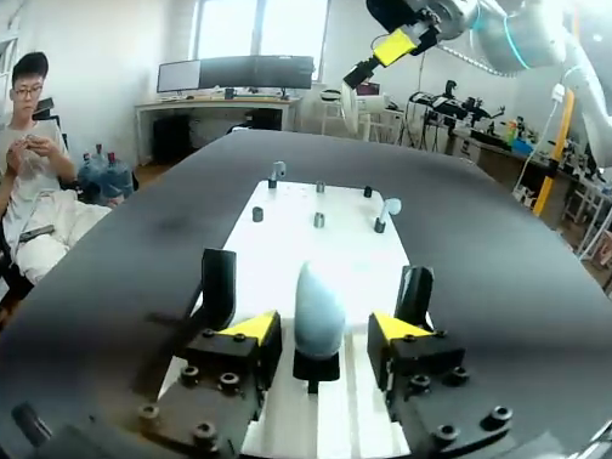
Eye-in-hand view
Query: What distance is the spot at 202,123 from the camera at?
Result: 240.8 cm
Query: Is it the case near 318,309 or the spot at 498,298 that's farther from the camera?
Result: the spot at 498,298
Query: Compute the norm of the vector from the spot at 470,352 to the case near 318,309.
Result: 12.6 cm
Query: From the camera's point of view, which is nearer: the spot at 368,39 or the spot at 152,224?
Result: the spot at 152,224
